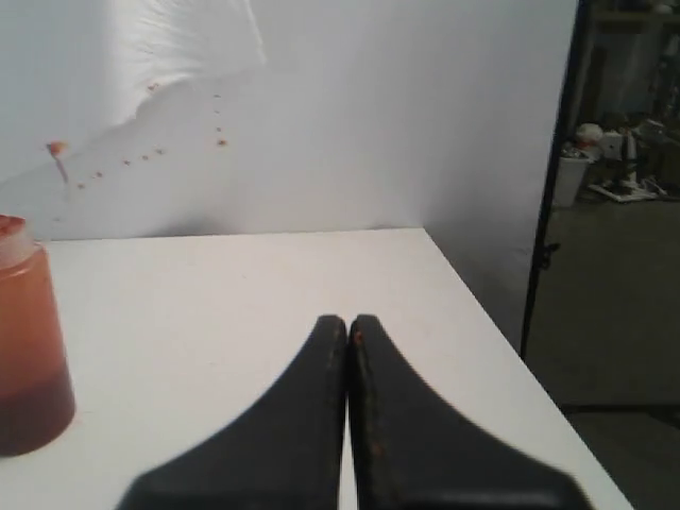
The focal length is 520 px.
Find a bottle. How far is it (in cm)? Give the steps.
Location: (28, 362)
Edge pixels: (37, 243), (37, 448)
Span in pixels = 448 - 243 = 205 px
Real span ~ 15.1 cm
Distance from the camera = focal length * real span / span in pixels = 520 * 15.1 / 205 = 38.3 cm
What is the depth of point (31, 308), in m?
0.362
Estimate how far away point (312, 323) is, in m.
0.562
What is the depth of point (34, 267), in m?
0.362
